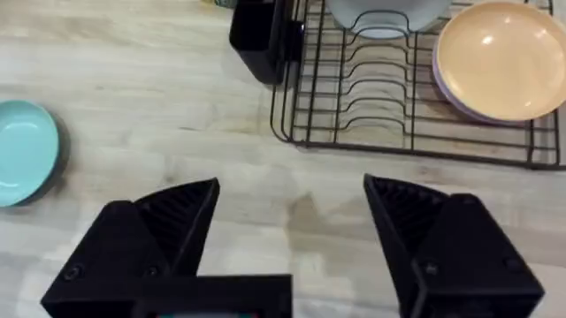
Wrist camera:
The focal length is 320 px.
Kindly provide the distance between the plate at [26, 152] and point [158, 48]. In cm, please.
27.8

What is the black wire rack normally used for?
Holding dishes while they dry

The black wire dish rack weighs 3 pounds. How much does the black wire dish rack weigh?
The black wire dish rack weighs 3 pounds.

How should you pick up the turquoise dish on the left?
Grip it gently by the rim

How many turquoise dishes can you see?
One

